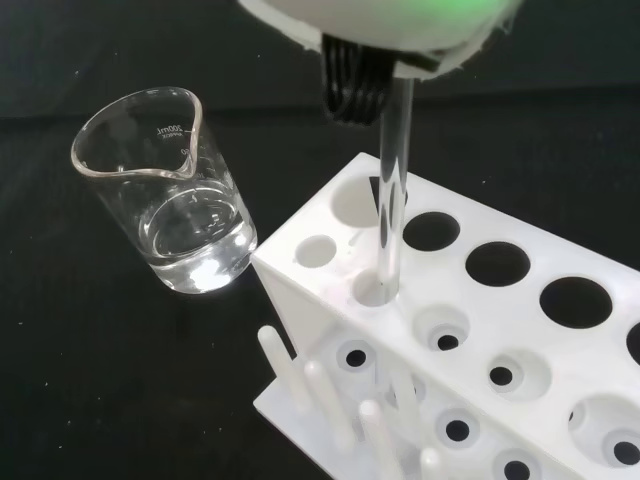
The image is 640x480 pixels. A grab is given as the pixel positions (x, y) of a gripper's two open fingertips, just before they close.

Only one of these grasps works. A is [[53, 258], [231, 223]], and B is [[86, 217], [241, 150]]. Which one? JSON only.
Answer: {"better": "B", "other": "slips"}

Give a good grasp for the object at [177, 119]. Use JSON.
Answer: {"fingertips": [[82, 215], [237, 134]]}

